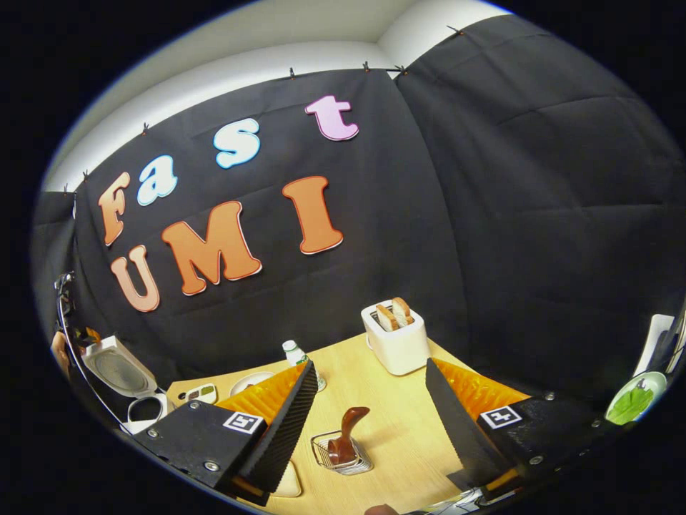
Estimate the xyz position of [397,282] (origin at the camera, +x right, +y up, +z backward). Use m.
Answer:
(0.226, -0.116, -0.927)

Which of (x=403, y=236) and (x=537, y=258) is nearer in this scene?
(x=537, y=258)

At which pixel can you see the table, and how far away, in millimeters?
(400, 429), 330 millimeters

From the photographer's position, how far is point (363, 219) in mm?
879

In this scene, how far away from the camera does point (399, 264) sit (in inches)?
36.27

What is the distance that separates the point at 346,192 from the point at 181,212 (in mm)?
672

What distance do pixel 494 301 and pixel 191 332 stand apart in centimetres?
127.4

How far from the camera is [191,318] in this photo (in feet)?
2.513

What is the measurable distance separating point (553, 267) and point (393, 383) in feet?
2.072

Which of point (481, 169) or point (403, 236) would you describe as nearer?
point (481, 169)

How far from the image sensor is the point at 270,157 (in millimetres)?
790

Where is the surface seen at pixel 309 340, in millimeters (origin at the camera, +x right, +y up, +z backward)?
(-145, -381, -882)

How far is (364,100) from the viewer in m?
0.835

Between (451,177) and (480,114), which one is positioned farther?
(451,177)

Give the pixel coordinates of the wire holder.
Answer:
(341,454)

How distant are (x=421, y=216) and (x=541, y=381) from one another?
3.259 ft

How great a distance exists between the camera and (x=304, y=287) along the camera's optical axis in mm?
859

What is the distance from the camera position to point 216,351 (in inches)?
31.67

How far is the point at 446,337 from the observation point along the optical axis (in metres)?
0.984
